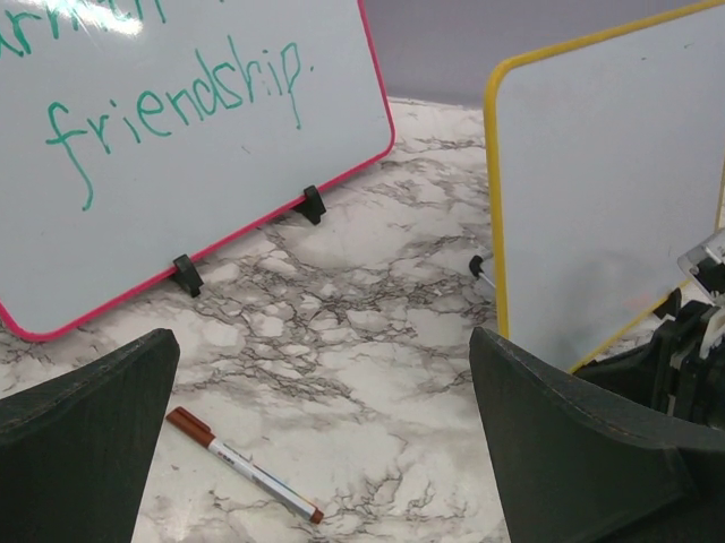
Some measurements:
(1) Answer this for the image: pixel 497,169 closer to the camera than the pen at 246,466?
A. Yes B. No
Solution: A
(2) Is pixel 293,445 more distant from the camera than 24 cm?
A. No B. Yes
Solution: B
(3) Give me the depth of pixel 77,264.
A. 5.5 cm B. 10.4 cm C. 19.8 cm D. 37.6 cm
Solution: D
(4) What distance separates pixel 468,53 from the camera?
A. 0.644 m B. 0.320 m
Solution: A
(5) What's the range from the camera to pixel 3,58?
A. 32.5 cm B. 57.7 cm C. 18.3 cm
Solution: A
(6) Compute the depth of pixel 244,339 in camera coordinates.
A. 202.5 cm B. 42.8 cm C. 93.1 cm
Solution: B
